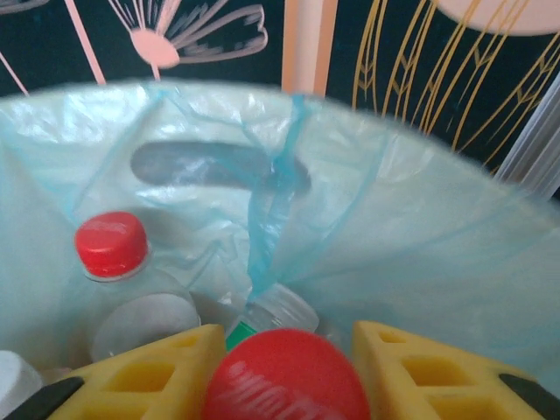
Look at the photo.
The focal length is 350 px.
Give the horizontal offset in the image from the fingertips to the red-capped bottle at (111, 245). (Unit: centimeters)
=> left: 7.5 cm
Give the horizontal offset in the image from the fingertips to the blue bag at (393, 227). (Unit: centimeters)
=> right: 4.3 cm
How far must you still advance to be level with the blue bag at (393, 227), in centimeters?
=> 5.3 cm
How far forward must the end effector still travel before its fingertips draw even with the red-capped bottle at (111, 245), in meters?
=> 0.059 m
